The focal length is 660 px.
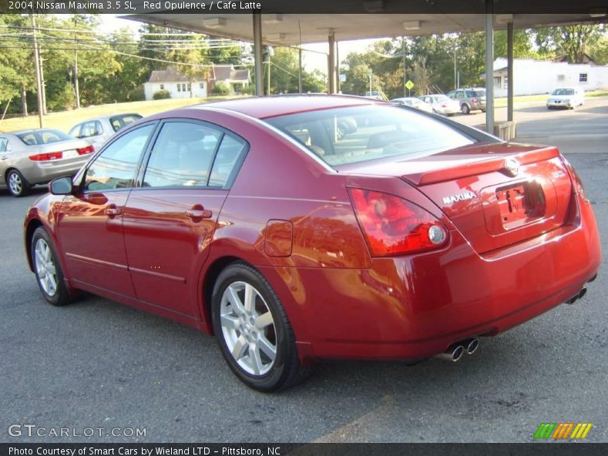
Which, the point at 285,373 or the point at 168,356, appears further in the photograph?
the point at 168,356

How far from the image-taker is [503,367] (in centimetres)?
386

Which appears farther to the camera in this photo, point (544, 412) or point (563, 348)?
point (563, 348)

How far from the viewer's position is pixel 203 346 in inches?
180

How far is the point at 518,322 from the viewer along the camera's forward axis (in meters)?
3.38

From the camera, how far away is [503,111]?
48.1 m

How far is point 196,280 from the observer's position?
13.0ft

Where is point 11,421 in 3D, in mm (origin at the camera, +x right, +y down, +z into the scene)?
(-1585, 1049, 3583)

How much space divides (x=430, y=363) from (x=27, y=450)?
2277 millimetres

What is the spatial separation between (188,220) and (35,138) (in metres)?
13.2

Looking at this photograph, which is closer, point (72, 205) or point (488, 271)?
point (488, 271)

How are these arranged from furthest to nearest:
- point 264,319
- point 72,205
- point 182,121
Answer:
1. point 72,205
2. point 182,121
3. point 264,319

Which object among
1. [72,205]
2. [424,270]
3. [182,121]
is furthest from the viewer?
[72,205]

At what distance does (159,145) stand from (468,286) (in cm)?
240

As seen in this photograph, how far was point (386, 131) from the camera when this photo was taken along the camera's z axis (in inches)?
165

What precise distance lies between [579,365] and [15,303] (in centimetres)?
468

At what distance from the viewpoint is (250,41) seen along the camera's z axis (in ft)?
76.3

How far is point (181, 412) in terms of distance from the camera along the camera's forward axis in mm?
3568

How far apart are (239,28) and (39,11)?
5805 millimetres

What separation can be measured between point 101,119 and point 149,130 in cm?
1470

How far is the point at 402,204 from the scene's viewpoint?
3109 millimetres

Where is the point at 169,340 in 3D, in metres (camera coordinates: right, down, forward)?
(-0.96, 0.81, 4.73)

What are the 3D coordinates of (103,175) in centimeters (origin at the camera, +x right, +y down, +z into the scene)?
(-152, -40, 502)
